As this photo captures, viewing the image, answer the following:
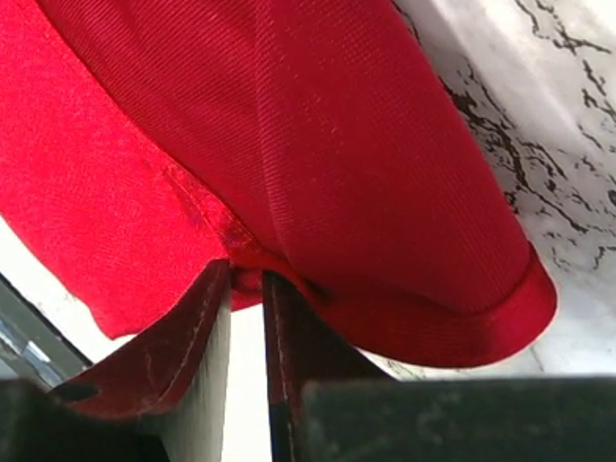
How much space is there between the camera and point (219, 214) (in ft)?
0.462

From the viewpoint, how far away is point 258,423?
0.758ft

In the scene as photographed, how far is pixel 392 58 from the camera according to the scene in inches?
3.32

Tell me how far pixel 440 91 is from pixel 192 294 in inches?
2.40

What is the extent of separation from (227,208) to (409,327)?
52mm

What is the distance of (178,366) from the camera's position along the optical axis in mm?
85

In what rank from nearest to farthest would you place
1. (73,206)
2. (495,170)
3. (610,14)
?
1. (610,14)
2. (495,170)
3. (73,206)

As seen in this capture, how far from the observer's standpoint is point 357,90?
8.6 cm

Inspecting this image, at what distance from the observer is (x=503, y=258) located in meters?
0.093

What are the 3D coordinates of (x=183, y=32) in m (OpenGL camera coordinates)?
(-0.021, 0.033, -0.100)

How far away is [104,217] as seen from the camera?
6.44 inches

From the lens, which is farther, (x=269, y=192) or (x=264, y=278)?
(x=264, y=278)

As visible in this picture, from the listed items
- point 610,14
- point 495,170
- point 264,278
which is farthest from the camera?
point 264,278

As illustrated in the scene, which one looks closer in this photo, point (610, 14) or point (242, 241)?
point (610, 14)

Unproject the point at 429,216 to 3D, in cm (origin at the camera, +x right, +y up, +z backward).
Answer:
(1.8, 0.2, -9.2)

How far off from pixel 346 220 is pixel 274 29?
0.106ft

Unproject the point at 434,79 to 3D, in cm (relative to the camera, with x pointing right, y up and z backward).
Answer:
(1.8, 2.2, -8.7)

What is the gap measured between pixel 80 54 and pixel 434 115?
0.274 feet

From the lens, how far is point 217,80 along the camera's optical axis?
104mm

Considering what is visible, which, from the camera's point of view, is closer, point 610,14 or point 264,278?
point 610,14

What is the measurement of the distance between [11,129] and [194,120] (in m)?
0.075

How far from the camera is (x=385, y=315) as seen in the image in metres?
0.111
